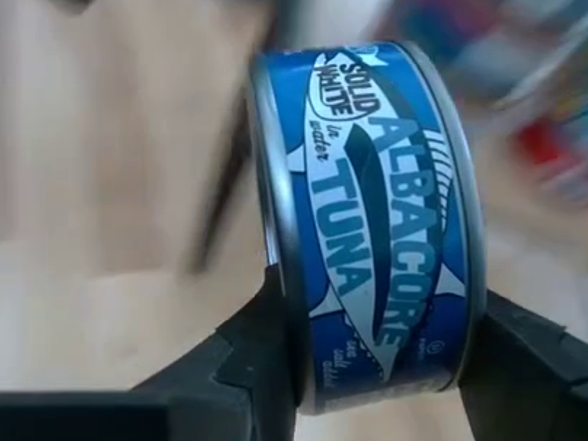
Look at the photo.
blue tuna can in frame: 1
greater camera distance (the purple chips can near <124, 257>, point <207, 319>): Not visible
